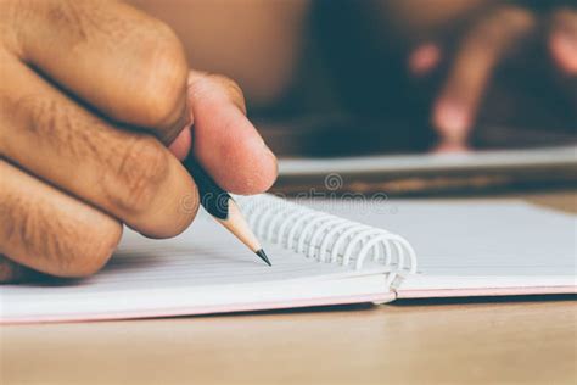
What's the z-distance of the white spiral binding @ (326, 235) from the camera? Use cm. Close to 39.2 cm.
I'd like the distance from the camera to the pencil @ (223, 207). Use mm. Roughly 384 mm from the viewpoint.
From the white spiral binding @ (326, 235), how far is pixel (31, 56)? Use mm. Looks like 109 mm.
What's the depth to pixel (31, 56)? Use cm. I'd say 34.5 cm.
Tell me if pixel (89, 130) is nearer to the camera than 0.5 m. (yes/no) Yes.
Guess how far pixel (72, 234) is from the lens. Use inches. 13.8 in or so.
